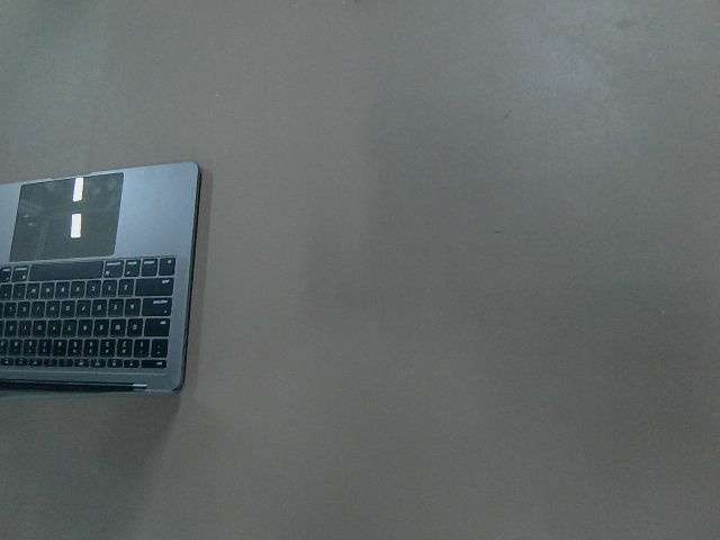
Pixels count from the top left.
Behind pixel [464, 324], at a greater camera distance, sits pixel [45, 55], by 20.6 centimeters.
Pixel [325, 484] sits 40.2 centimeters from the camera.
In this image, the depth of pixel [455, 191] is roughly 41.7 centimeters.
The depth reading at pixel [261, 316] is 44.7 centimeters.
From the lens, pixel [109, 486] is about 46.0 centimeters away.
